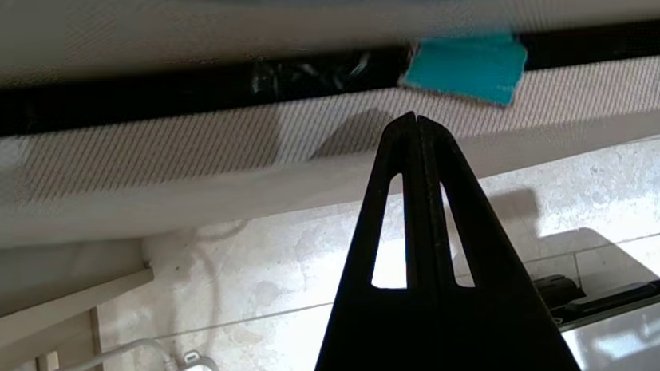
Estimate the distance between the camera and the turquoise cardboard scrap.
a) 2.9 inches
b) 5.1 inches
Answer: b
The turquoise cardboard scrap — real length?
a) 1.1 inches
b) 2.0 inches
c) 3.6 inches
Answer: a
